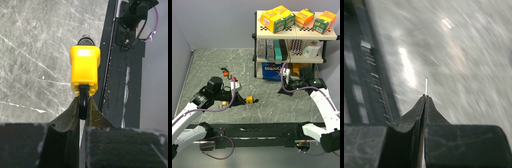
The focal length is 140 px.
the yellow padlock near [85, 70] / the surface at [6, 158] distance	9cm
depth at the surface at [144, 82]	43cm
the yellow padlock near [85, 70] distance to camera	12cm
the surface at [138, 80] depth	43cm
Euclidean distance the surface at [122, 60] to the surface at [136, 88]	10cm
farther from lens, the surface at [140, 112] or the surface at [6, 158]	the surface at [140, 112]
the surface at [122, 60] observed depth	44cm
